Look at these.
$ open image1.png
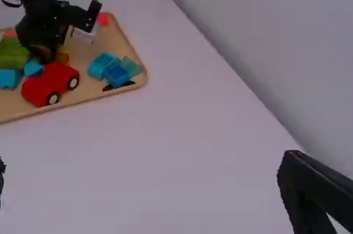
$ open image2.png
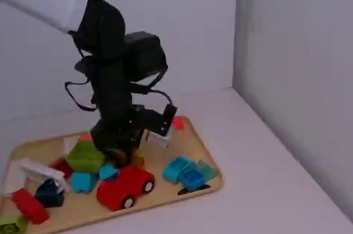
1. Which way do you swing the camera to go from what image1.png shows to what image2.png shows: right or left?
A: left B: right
A: left
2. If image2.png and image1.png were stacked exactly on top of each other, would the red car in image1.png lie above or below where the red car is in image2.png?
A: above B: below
A: above
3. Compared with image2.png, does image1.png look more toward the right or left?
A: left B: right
B: right
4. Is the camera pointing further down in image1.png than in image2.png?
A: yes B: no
A: yes
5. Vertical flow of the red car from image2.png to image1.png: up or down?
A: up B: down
A: up
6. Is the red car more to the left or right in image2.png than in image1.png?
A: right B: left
A: right
